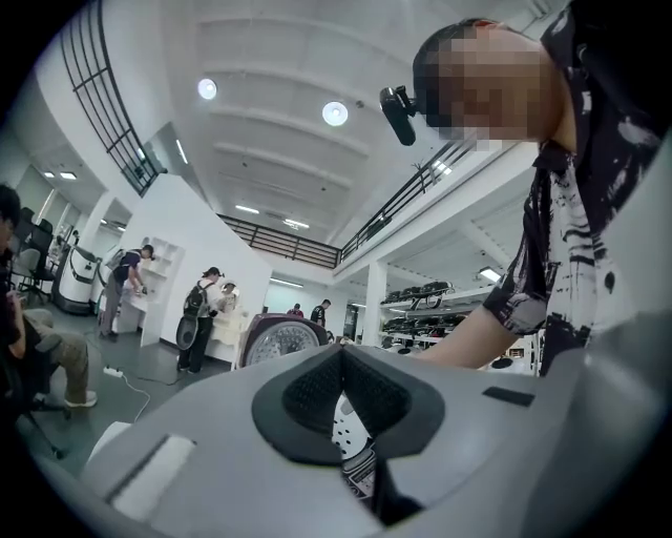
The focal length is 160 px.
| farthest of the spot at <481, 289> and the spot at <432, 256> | The spot at <432, 256>. |
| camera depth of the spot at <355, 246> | 16.0 feet. |
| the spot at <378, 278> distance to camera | 9.0 feet. |
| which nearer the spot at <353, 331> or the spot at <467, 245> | The spot at <467, 245>. |
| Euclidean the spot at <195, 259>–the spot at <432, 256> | 15.4 feet. |
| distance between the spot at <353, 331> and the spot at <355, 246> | 12.2 feet. |
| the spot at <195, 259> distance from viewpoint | 8.3 feet. |
